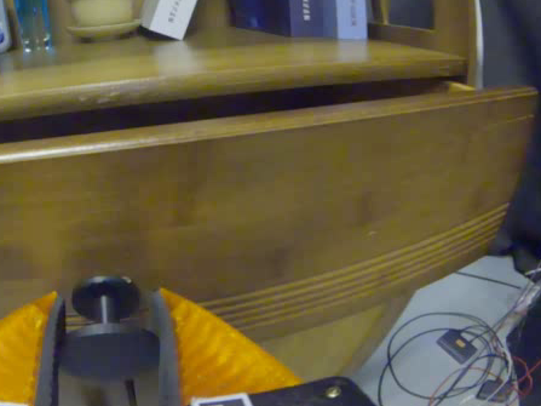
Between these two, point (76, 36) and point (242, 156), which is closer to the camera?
point (242, 156)

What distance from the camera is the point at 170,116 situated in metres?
0.18

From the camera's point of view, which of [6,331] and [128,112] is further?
[128,112]

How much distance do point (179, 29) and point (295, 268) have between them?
0.876 ft

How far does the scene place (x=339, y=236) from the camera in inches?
7.25

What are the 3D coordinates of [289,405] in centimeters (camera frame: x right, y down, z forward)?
(1.0, 5.2, 8.0)

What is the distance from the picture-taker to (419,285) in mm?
229

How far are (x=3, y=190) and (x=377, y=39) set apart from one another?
1.108ft

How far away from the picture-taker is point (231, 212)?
15.1 centimetres

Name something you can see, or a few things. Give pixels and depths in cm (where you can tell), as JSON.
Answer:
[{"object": "small lidded cup", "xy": [101, 3], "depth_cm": 32.4}, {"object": "wooden cabinet", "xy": [101, 61]}, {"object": "drawer knob", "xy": [104, 299]}]

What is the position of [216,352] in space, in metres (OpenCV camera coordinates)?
(-0.012, 0.051, 0.110)

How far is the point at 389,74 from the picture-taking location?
0.23 m

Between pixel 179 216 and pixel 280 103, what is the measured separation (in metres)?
0.10

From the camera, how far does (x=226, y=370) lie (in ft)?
0.33

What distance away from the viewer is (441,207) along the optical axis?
214 mm

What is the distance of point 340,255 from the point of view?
191mm

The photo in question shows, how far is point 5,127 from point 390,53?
9.92 inches

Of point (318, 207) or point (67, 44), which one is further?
point (67, 44)
